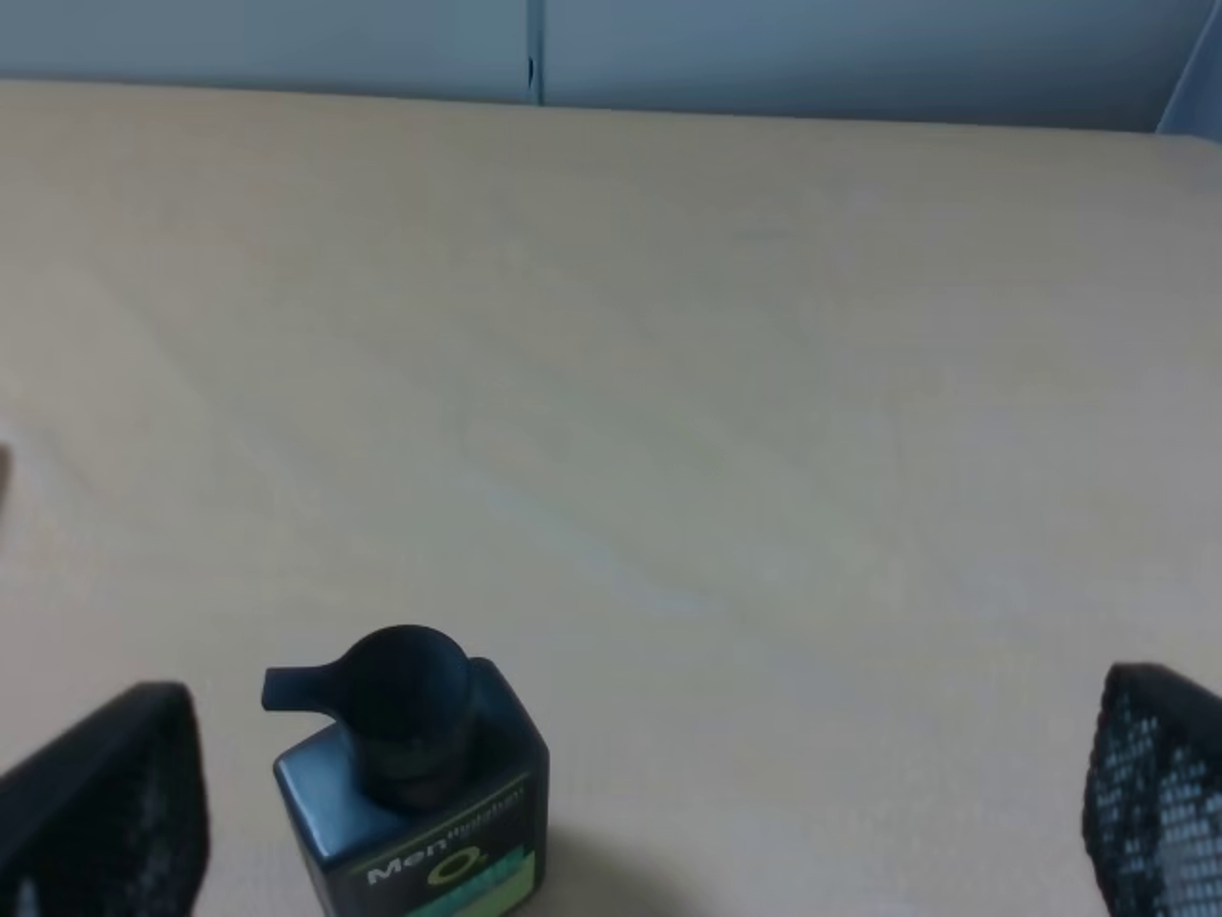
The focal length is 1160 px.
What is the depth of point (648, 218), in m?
0.61
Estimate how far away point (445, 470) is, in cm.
49.0
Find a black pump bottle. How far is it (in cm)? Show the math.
Pixel: (413, 784)
Opposite edges: (293, 823), (539, 738)
Span in pixels = sqrt((539 - 293)^2 + (823 - 738)^2) = 260 px
Actual span ≈ 6.3 cm
Depth = focal length * actual span / span in pixels = 1160 * 6.3 / 260 = 28.1 cm
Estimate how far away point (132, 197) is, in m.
0.59
